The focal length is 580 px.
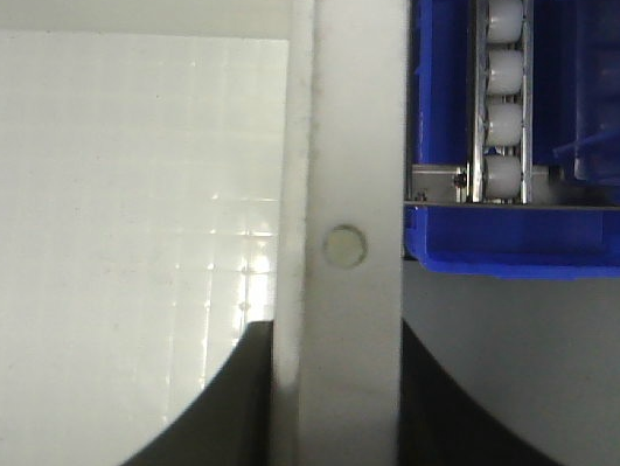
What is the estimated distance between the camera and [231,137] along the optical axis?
29.5 cm

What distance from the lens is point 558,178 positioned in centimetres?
42.4

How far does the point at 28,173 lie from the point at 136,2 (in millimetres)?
104

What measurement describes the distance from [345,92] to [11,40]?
0.937 ft

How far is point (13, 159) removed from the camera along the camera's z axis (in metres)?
0.301

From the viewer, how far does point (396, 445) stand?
2.91 inches

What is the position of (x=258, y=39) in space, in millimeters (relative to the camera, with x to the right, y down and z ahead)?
(-26, -100, 294)

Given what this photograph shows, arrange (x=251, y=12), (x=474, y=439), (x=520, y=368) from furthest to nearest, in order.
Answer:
(x=520, y=368) > (x=251, y=12) > (x=474, y=439)

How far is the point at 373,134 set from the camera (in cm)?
8.3

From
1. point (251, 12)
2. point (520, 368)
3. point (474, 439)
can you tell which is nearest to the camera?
point (474, 439)

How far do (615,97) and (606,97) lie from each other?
11 mm

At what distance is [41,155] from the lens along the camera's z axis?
0.300 metres

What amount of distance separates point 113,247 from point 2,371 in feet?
0.262

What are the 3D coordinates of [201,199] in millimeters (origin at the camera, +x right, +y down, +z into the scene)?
(-55, -17, 292)

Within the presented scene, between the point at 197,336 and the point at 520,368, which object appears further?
the point at 520,368

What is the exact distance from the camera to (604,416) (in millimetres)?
1034

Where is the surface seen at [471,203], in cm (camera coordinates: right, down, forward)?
(11.3, -2.1, 40.2)

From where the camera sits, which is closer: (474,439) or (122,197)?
(474,439)

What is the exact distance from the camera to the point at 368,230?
0.265 feet

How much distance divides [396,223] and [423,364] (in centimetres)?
2.5

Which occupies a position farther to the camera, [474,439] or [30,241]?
[30,241]

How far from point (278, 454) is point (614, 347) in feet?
3.572

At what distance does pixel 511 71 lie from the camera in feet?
1.272
